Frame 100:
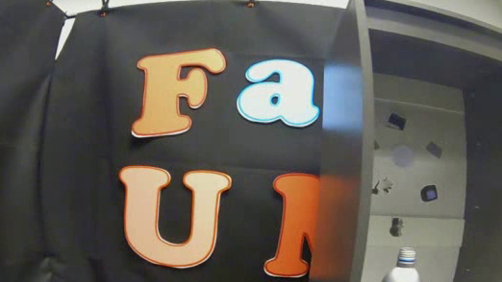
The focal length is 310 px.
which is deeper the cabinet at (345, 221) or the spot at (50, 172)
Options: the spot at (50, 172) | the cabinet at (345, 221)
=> the spot at (50, 172)
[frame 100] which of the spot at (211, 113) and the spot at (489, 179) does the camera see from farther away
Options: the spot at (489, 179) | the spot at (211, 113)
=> the spot at (211, 113)
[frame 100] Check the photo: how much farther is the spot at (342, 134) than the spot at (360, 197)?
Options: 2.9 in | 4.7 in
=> 4.7 in
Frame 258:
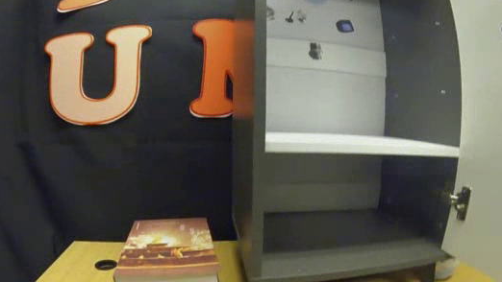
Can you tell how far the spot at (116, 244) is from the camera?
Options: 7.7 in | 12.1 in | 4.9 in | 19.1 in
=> 7.7 in
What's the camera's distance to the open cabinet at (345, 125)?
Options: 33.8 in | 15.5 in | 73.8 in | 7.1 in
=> 7.1 in
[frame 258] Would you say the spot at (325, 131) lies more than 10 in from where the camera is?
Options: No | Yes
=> No
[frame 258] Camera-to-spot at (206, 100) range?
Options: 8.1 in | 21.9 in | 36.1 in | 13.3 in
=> 8.1 in
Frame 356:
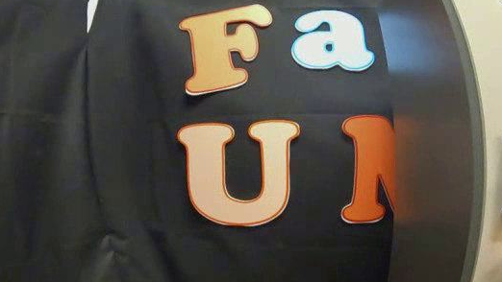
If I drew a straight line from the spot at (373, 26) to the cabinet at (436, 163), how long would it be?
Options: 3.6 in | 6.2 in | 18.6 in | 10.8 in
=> 6.2 in
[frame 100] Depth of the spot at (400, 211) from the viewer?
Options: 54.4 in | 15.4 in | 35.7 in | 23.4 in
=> 23.4 in
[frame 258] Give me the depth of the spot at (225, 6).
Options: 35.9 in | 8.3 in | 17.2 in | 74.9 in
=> 8.3 in
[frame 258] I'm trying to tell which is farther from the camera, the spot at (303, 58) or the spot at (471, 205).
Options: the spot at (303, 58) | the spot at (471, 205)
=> the spot at (303, 58)
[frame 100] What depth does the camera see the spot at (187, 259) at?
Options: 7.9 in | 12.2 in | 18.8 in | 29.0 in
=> 29.0 in
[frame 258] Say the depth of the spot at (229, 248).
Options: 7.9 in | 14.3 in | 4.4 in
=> 7.9 in
